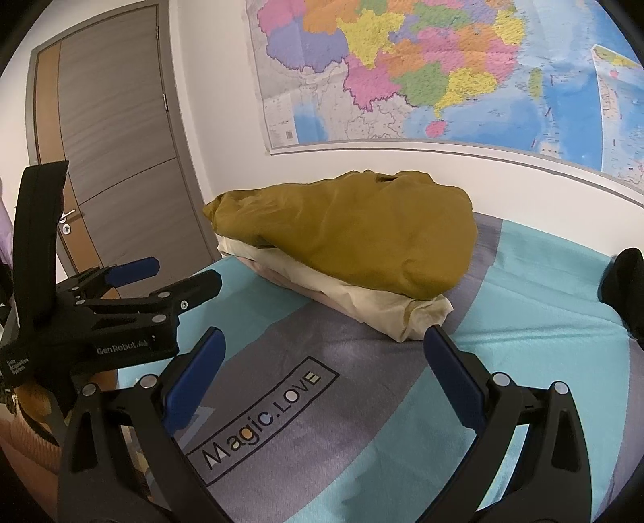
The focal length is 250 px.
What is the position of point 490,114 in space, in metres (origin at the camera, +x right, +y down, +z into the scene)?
(0.219, -0.190, 0.224)

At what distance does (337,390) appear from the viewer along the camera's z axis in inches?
7.26

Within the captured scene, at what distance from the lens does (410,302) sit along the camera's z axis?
209mm

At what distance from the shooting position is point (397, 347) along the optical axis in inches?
8.25

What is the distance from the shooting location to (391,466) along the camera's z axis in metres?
0.120

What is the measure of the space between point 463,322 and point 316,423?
0.169 meters

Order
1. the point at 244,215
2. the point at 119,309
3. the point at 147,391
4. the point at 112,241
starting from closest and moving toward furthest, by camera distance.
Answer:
the point at 147,391 < the point at 119,309 < the point at 244,215 < the point at 112,241

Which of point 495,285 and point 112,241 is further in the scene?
point 112,241

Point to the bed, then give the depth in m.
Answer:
(523, 362), 0.157 m

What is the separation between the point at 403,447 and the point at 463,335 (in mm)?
124

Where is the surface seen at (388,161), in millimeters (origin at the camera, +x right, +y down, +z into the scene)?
(113, -169, 387)

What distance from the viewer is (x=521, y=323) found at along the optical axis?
0.197m

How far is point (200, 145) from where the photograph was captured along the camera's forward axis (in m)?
1.040

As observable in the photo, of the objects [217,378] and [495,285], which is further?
[495,285]

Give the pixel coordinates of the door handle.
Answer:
[65, 216]

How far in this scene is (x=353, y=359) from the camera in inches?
8.27

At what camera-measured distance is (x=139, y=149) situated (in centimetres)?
91.6

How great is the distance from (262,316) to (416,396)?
19.0cm

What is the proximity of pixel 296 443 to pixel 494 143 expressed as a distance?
0.393 meters
